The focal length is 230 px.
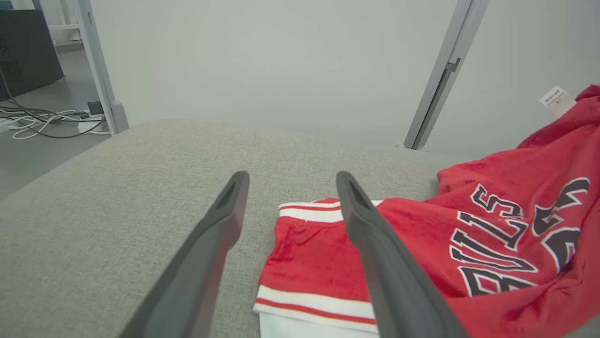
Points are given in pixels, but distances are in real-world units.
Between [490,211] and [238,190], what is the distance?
0.784ft

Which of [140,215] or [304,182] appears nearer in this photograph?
[140,215]

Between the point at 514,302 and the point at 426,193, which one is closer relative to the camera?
the point at 514,302

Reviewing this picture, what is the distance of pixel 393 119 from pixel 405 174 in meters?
0.396

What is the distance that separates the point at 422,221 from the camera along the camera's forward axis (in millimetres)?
193

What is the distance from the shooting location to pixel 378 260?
0.071 meters

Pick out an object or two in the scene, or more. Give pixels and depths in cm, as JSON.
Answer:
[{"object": "striped hem", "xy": [318, 303], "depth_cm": 16.0}]

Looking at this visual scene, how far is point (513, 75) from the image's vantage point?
1.838ft

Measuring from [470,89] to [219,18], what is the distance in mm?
691

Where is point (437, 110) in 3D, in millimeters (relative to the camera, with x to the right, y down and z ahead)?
(389, -151, 638)

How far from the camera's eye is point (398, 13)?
0.532m

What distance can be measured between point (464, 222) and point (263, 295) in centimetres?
17.3

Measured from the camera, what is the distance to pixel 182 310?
0.169 feet

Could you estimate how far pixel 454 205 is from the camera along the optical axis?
0.213m

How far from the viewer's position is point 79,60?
205.6 cm

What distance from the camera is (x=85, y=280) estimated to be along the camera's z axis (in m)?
0.163

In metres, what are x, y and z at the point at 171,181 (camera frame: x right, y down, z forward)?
(-0.147, 0.020, 0.265)

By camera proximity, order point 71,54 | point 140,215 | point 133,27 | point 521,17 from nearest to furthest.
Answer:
1. point 140,215
2. point 521,17
3. point 133,27
4. point 71,54
